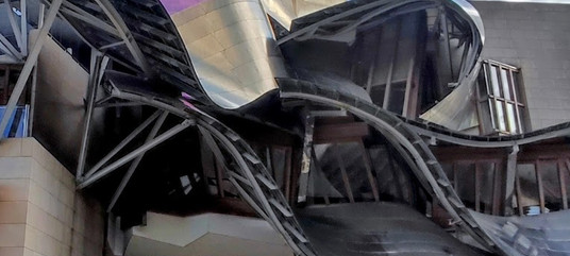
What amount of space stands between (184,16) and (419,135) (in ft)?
26.1

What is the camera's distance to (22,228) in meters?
12.9

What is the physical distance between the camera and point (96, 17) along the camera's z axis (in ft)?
48.5

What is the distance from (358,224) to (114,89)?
350 inches

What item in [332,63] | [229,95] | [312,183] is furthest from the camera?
[332,63]

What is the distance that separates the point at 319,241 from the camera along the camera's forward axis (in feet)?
56.8

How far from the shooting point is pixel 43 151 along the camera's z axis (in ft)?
46.7

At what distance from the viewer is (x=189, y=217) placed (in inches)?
791

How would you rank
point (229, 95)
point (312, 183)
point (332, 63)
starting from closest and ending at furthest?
point (229, 95), point (312, 183), point (332, 63)

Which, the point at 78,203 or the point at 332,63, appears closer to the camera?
the point at 78,203

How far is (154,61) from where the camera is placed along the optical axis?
15832mm

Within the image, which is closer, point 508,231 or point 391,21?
point 508,231

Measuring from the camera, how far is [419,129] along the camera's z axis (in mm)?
20142

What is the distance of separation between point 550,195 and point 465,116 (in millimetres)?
7843

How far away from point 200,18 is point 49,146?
647 centimetres

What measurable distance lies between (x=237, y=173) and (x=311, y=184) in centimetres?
544

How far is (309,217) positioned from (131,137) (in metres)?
6.41

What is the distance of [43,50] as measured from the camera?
64.0 ft

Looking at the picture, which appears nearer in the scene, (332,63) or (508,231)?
(508,231)

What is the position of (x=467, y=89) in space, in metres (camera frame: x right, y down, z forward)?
(7.34, -1.59, 27.31)

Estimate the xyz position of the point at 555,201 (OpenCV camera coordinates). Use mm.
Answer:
(9377, 2599, 23958)

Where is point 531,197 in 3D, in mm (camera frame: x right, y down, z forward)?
(8649, 2485, 24163)

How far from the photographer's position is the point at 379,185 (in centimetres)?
2295
